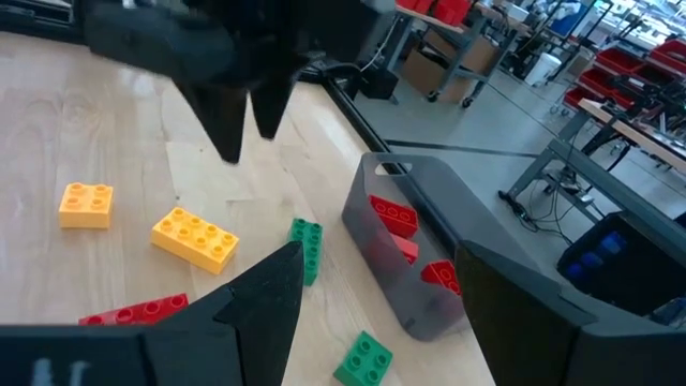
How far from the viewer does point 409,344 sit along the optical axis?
12.50 inches

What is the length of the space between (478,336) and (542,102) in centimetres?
523.1

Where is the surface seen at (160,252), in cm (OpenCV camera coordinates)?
(-15.4, 4.8, 28.9)

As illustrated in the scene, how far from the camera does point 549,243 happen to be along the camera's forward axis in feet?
7.651

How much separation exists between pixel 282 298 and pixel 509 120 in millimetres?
4572

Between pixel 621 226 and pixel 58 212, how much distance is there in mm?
2416

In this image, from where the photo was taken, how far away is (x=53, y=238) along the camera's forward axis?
0.862 ft

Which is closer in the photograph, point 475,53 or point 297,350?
point 297,350

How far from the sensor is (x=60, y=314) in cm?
22.9

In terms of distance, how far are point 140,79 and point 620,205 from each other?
231.1cm

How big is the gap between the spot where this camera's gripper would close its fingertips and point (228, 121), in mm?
146

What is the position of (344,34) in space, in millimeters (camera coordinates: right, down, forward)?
(0, -86, 186)

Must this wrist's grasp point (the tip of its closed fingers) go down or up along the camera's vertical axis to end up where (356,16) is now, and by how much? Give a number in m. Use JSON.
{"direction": "up", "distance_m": 0.111}

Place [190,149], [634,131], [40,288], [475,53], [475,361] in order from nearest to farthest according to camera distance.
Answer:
1. [40,288]
2. [475,361]
3. [190,149]
4. [634,131]
5. [475,53]

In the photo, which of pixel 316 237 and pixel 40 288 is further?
pixel 316 237

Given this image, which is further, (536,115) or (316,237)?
(536,115)

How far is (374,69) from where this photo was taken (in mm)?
2934

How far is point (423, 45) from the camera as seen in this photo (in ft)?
11.916

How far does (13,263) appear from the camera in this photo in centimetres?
24.0

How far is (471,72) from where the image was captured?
140.52 inches

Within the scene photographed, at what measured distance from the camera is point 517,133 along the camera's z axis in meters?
3.867

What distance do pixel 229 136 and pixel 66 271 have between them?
16.1 cm

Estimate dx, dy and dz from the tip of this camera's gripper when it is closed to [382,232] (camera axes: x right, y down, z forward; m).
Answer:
(0.026, 0.018, 0.235)

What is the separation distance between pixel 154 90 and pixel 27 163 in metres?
0.187

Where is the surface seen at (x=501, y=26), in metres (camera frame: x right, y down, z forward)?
(1.609, -1.743, 3.565)

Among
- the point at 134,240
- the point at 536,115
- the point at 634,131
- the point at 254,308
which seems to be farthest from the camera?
the point at 536,115

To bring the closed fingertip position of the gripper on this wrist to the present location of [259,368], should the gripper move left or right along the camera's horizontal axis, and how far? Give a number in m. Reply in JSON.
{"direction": "left", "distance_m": 0.028}
